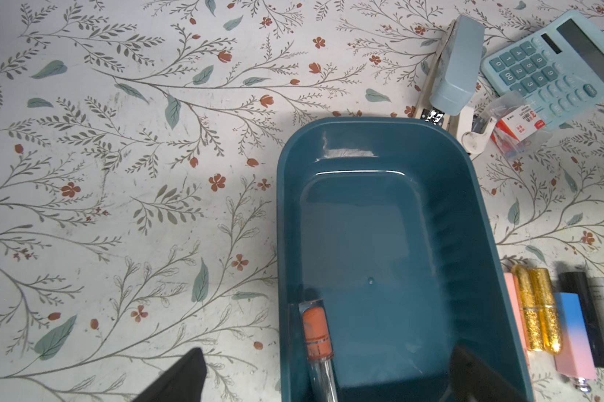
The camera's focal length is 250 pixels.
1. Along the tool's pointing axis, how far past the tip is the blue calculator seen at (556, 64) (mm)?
308 millimeters.
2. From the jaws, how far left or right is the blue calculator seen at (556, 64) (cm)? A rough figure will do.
Right by 30 centimeters.
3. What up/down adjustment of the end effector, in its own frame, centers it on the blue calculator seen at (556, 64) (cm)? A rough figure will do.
Up by 11 centimeters.
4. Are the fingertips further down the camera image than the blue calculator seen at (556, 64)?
Yes.
